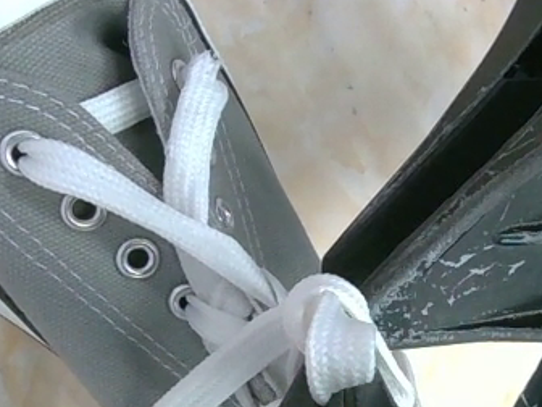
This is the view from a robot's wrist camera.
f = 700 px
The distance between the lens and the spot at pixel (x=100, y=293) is 15.5 cm.
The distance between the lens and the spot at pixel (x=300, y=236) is 19.9 cm.
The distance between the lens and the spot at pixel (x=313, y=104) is 24.3 cm.
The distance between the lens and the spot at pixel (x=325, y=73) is 24.6 cm.
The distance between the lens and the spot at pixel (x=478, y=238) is 13.8 cm.
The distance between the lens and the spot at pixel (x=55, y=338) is 15.2 cm.
